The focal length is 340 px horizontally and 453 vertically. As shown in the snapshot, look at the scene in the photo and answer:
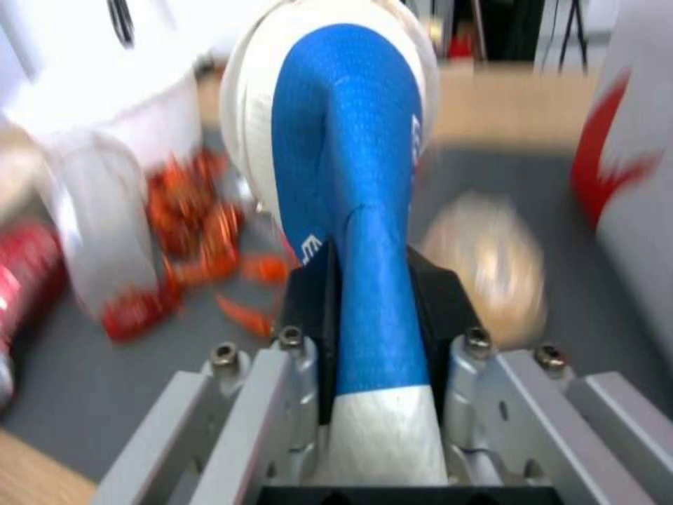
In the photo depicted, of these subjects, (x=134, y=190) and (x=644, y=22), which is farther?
(x=134, y=190)

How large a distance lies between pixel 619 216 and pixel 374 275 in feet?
0.84

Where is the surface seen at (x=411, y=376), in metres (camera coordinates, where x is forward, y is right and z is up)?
(0.085, 0.018, -0.023)

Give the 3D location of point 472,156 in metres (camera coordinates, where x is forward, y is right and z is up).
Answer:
(0.408, 0.162, 0.087)

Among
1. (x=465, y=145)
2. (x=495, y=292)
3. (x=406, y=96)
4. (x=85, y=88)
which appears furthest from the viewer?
(x=85, y=88)

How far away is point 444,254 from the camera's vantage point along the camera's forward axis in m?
0.23

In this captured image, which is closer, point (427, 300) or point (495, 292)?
point (427, 300)

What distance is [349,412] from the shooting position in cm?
8.4

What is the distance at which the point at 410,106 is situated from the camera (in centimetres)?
13.2

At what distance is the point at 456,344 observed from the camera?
0.283 ft

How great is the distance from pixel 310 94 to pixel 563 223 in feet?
0.95

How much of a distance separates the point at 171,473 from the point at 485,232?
20.5 cm

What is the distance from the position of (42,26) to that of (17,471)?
1063 mm

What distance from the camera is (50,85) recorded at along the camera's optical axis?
0.47m

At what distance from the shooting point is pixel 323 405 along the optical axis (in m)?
0.09

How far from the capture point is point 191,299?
0.996 feet

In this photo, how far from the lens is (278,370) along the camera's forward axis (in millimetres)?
74

